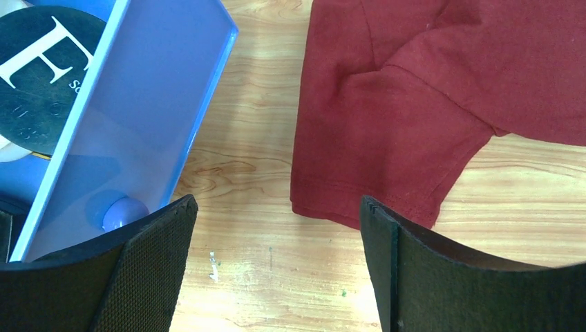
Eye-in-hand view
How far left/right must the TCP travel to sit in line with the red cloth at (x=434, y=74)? Right 104 mm.
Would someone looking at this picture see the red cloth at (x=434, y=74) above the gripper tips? Yes.
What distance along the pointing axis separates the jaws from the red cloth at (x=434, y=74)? About 96 mm.
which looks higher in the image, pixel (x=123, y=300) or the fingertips The fingertips.
